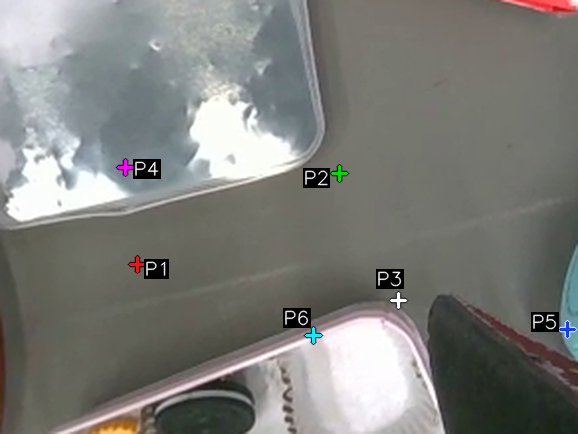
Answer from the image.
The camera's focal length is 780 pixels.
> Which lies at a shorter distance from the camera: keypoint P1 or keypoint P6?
keypoint P6
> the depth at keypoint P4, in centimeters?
38.2 centimetres
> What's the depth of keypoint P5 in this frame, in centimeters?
31.9 centimetres
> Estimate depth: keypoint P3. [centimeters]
36.6 centimetres
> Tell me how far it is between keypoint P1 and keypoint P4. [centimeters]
4.9 centimetres
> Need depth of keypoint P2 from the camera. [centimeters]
37.0 centimetres
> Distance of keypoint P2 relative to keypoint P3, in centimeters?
6.5 centimetres
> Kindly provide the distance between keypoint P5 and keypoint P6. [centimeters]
10.0 centimetres
